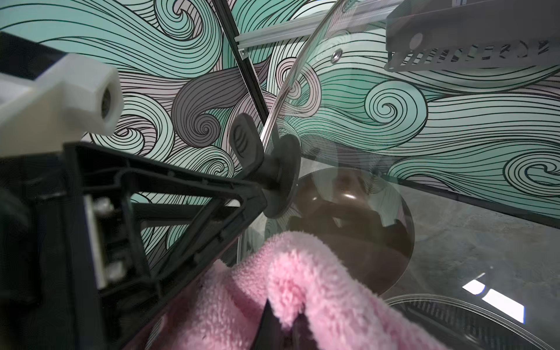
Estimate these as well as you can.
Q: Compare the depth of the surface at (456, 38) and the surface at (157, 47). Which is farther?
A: The surface at (157, 47).
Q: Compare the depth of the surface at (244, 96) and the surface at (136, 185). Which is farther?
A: The surface at (244, 96).
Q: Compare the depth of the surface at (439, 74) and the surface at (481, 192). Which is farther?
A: The surface at (481, 192).
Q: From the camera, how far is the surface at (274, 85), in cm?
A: 66.2 cm.
